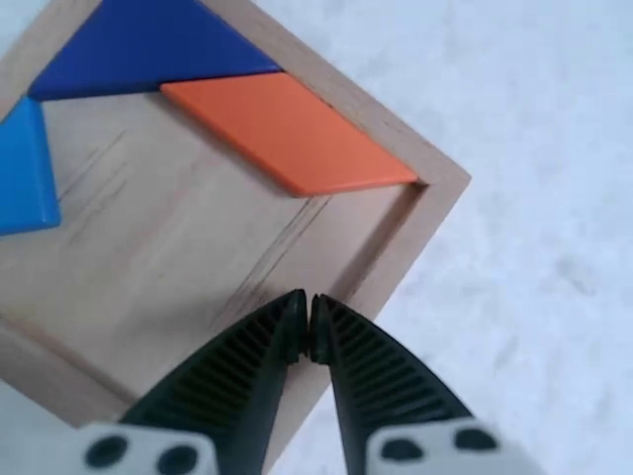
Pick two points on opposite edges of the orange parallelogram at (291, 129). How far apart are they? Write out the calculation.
Real span ≈ 2.6 cm
Edge pixels: (261, 169), (316, 96)
Span in the image = √((316 - 261)² + (169 - 96)²) = 91 px
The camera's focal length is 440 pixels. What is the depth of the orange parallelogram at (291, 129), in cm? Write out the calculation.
Distance = focal length · real span / span in the image = 440 · 2.6 / 91 = 12.6 cm
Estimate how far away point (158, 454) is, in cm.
6.9
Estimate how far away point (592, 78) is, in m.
0.146
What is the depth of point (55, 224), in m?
0.117
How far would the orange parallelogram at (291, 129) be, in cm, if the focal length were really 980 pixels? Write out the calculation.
Distance = focal length · real span / span in the image = 980 · 2.6 / 91 = 28.0 cm
